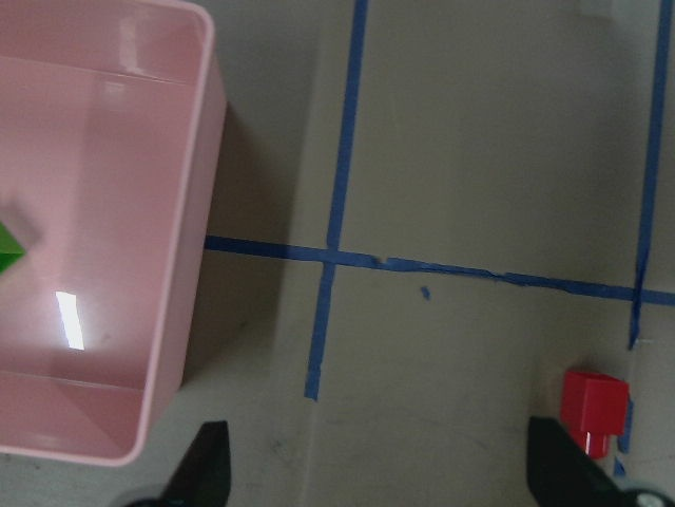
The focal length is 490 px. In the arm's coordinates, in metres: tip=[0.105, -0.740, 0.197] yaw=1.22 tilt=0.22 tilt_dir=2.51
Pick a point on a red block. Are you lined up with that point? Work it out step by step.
Red block: at (594, 409)
Spot straight below the gripper: (340, 360)
Gap right in the image ≈ 0.173 m
Gap up in the image ≈ -0.034 m
Image right, in the arm's axes = (cos(yaw), sin(yaw)) = (cos(1.22), sin(1.22)) = (0.344, 0.939)
Image up, in the arm's axes = (-sin(yaw), cos(yaw)) = (-0.939, 0.344)
Move = gap right × image right + gap up × image up = 0.173 × (0.344, 0.939) + (-0.034) × (-0.939, 0.344) = (0.091, 0.151) m
New position = tip + move = (0.105, -0.740) + (0.091, 0.151) = (0.196, -0.589) m
Length of the move = √(0.091² + 0.151²) = 0.176 m
Lined up (within 0.02 m)? 0.176 ≥ 0.02, so no
